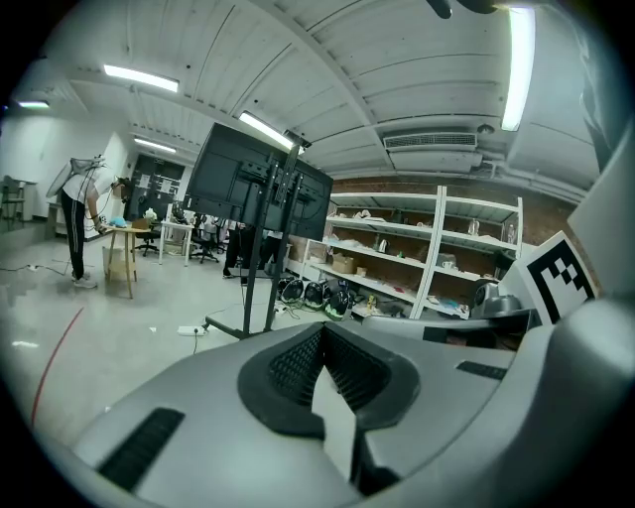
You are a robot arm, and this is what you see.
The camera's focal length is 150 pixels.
[request] How far is the stand at pixel (254, 268) from me, looking through this camera (cm)? A rough figure will do. Leave out the unit.
[reply] 103
[request] Please compare the spot at pixel (278, 212) and the spot at pixel (200, 259) and say which is nearer to the camera.
[reply] spot at pixel (278, 212)
[request] How far is the stand at pixel (254, 268) from the dark screen at pixel (254, 184) (cm)? A rough figure will do. Leave out the unit.
[reply] 62
[request] Judge whether the dark screen at pixel (254, 184) lies more than 200 centimeters away from the camera.
[reply] No
[request] How far does the spot at pixel (248, 157) lie from the point of view of this shot (cm)? A rough figure will do. Leave out the unit.
[reply] 97
[request] How far does the spot at pixel (309, 240) lie from the point of view of this shot (cm)? A rough figure will do. Leave out the unit.
[reply] 278
[request] Based on this photo, what's the distance between the spot at pixel (248, 157) and the spot at pixel (275, 246) (cm)? A rough figure will do. Leave out the unit.
[reply] 217
[request] How far does the camera sit from the spot at pixel (221, 205) (cm)? A rough figure will do. Leave out the unit.
[reply] 90
